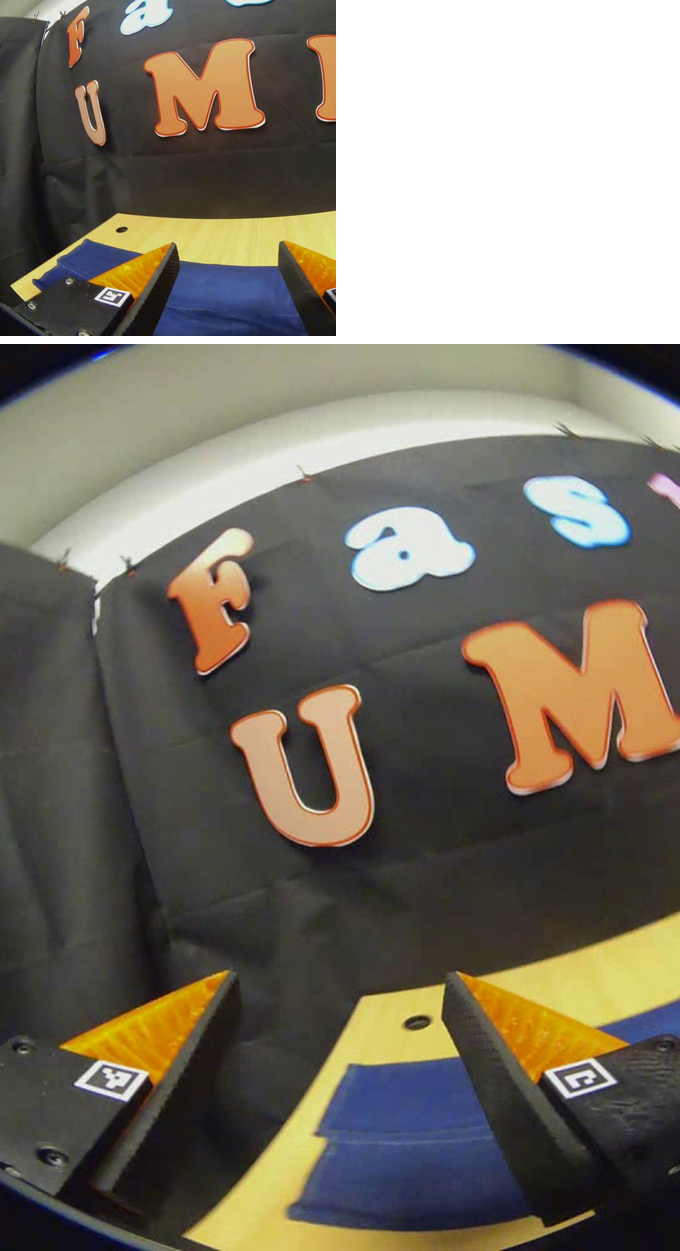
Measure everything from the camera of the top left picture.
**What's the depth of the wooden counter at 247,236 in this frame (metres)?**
Approx. 0.558 metres

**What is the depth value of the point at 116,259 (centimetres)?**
Approx. 56.0 centimetres

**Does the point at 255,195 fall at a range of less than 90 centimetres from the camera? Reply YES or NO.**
YES

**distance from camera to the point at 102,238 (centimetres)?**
Approx. 69.9 centimetres

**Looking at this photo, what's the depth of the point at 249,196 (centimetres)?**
Approx. 59.4 centimetres

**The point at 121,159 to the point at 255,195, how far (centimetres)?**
Approx. 48.0 centimetres

